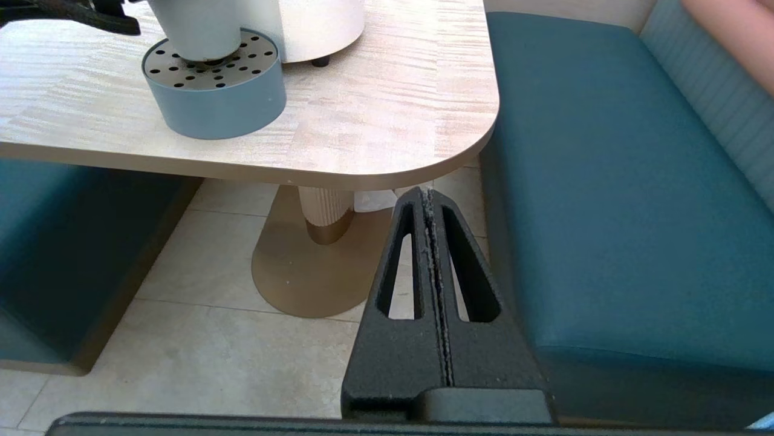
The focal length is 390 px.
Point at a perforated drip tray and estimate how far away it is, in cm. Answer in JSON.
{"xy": [173, 71], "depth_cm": 34.3}
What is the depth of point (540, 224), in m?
0.68
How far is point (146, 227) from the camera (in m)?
1.04
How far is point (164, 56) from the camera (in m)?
0.36
